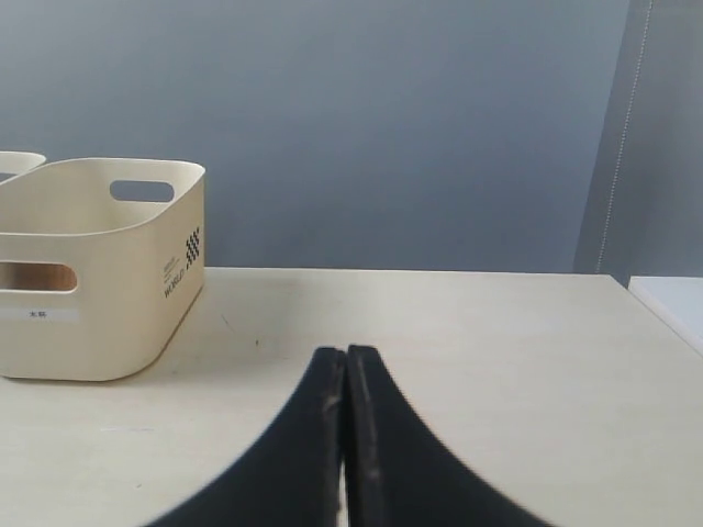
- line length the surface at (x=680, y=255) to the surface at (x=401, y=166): 52.9 cm
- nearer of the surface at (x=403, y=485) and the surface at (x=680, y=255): The surface at (x=403, y=485)
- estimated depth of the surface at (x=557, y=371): 50.7 cm
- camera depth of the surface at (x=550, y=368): 51.1 cm
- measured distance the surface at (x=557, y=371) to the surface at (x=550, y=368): 0.6 cm
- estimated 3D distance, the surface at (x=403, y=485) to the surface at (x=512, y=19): 92.1 cm
